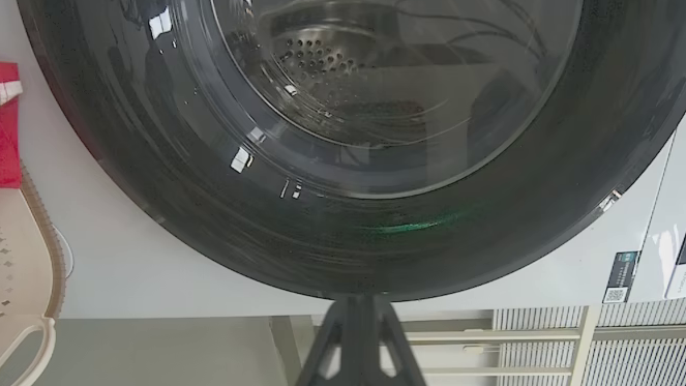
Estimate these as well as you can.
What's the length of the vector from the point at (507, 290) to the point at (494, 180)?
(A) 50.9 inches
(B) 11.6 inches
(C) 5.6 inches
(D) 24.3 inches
(C)
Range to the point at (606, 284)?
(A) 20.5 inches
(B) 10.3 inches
(A)
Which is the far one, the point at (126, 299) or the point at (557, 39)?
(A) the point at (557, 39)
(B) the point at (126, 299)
(B)
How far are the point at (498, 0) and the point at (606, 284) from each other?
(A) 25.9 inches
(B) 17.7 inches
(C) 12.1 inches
(C)
